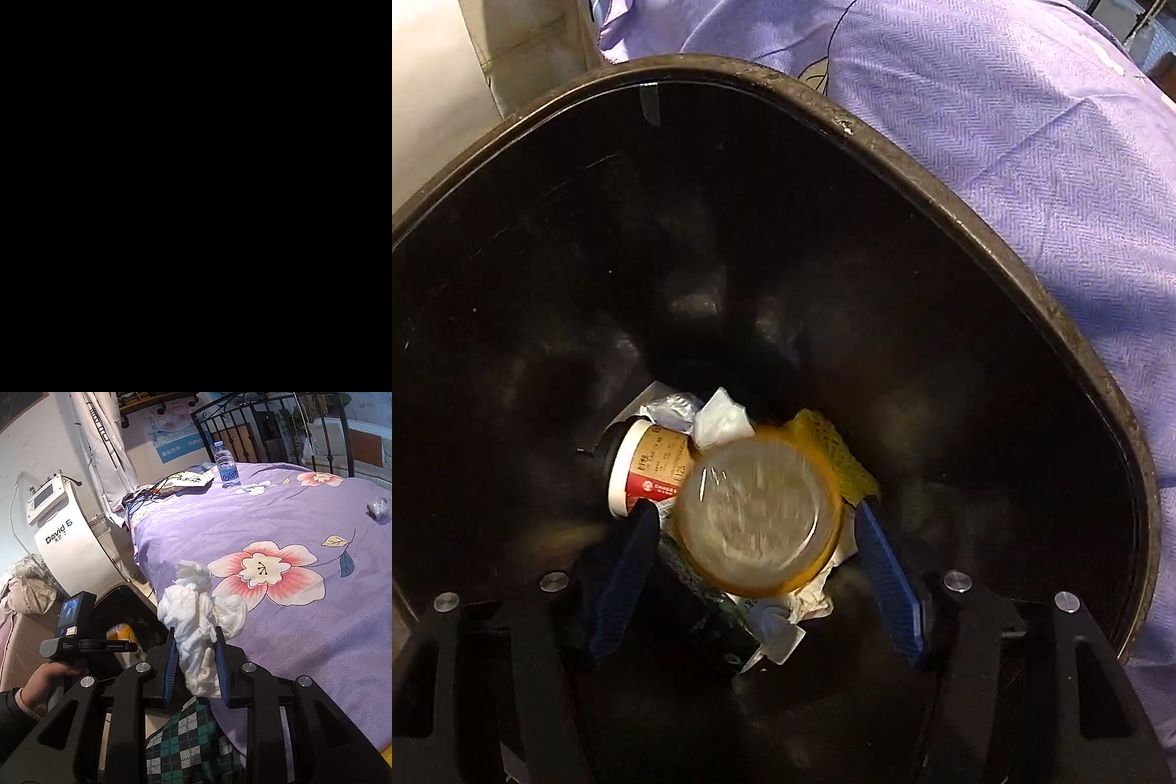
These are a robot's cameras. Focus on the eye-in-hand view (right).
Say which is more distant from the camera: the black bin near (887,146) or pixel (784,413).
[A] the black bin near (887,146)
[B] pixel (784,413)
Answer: [B] pixel (784,413)
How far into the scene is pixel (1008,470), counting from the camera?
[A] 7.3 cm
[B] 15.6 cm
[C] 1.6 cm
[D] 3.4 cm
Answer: [B] 15.6 cm
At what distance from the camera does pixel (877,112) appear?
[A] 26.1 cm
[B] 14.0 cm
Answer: [B] 14.0 cm
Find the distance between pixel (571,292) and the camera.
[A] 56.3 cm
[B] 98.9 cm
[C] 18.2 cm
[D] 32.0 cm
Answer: [C] 18.2 cm
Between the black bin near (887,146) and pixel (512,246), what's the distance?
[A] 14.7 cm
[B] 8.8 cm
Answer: [A] 14.7 cm
